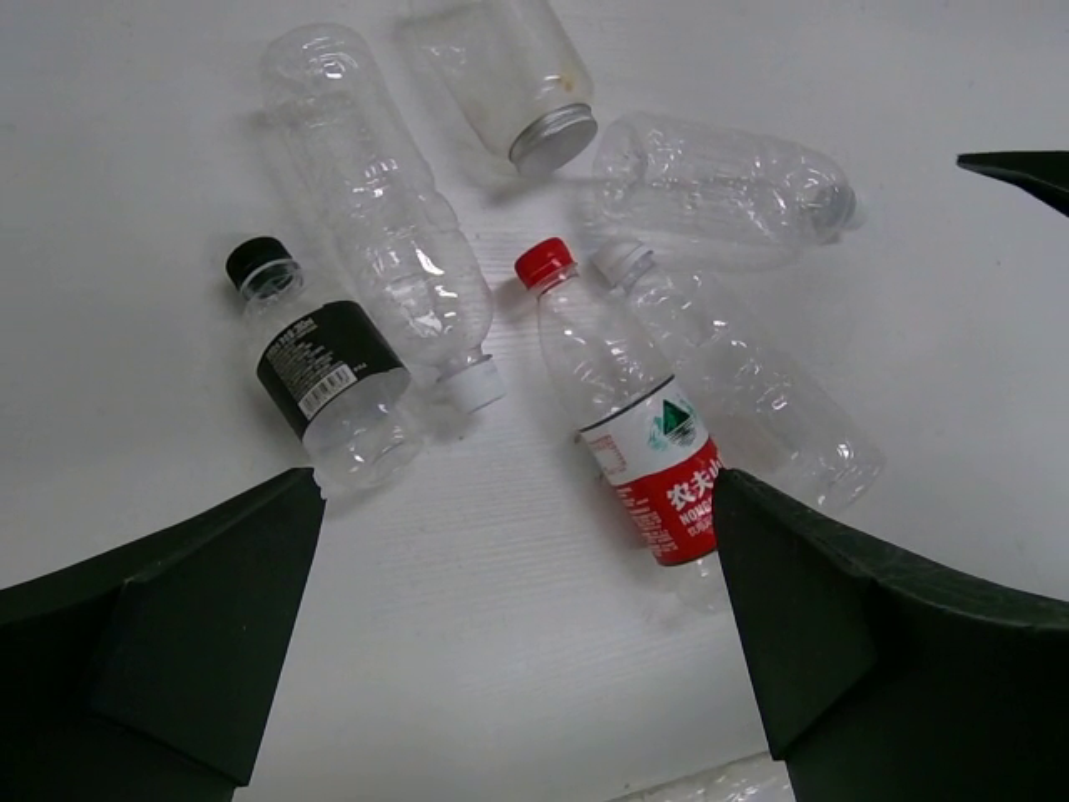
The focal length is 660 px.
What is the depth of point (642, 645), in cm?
38.7
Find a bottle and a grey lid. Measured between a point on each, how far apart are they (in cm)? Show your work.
Bottle: pixel (385, 216), depth ~ 33.7 cm
Grey lid: pixel (558, 134), depth ~ 36.3 cm
Offset across the image ~ 10.5 cm
Depth offset = 36.3 - 33.7 = 2.6 cm
Distance = sqrt(offset across the image**2 + depth offset**2) = sqrt(10.5**2 + 2.6**2) = 10.8 cm
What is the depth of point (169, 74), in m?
0.35
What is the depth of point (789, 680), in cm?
10.5
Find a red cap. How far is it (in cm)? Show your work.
Pixel: (547, 259)
Opposite edges: (517, 274), (567, 250)
Apparent size = sqrt((567 - 517)**2 + (274 - 250)**2) = 55 px
Actual size ~ 3.1 cm
Depth = focal length * actual size / apparent size = 660 * 3.1 / 55 = 37.2 cm
